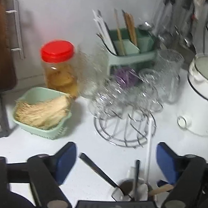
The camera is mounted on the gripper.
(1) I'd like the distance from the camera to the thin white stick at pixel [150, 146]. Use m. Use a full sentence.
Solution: The thin white stick at pixel [150, 146] appears at a camera distance of 0.509 m.
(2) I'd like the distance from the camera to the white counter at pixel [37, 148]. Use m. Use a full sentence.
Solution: The white counter at pixel [37, 148] appears at a camera distance of 0.480 m.
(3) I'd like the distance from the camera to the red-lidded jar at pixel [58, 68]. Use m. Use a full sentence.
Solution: The red-lidded jar at pixel [58, 68] appears at a camera distance of 0.513 m.
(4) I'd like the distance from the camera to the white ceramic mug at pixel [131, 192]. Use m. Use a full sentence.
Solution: The white ceramic mug at pixel [131, 192] appears at a camera distance of 0.270 m.
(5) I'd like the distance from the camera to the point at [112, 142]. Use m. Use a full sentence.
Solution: The point at [112, 142] appears at a camera distance of 0.510 m.
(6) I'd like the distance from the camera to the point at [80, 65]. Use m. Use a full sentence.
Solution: The point at [80, 65] appears at a camera distance of 0.557 m.
